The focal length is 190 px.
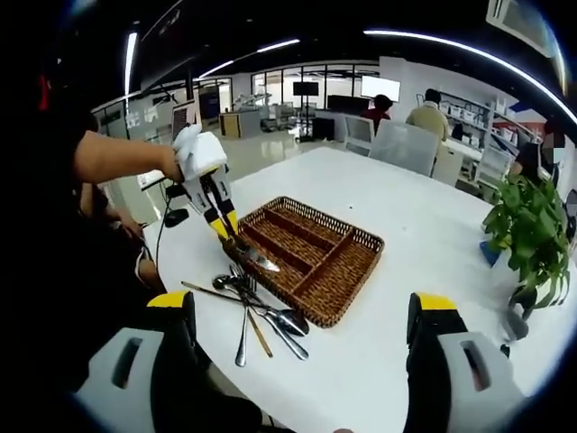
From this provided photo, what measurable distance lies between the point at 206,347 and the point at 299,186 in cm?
65.7

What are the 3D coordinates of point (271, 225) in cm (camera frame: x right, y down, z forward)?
(-8.4, 4.7, 55.7)

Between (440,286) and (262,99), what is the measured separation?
620.9 centimetres

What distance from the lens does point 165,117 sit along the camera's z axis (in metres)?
4.610

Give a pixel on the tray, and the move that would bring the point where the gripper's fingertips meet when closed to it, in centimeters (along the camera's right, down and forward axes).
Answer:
(361,237), offset (15.0, 1.7, 34.7)

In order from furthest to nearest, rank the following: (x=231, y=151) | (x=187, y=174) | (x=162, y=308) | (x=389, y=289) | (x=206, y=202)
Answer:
(x=231, y=151), (x=389, y=289), (x=206, y=202), (x=187, y=174), (x=162, y=308)

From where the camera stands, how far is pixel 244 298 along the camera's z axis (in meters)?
0.352

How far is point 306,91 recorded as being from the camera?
3.812 metres

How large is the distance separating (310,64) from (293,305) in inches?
269.92

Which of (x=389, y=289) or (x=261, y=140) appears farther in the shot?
(x=261, y=140)

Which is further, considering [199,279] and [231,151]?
[231,151]

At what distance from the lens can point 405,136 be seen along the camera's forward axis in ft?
3.361

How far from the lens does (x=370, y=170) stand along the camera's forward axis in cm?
93.1

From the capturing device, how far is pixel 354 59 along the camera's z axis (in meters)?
4.438

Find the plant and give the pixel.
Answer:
(533,234)

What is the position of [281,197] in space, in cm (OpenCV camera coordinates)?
(-5.9, -4.1, 61.2)

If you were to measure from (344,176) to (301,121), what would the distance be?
4667 mm

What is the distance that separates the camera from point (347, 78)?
4846 millimetres

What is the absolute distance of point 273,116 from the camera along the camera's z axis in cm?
519.2

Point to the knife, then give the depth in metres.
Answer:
[255, 256], 0.301 metres
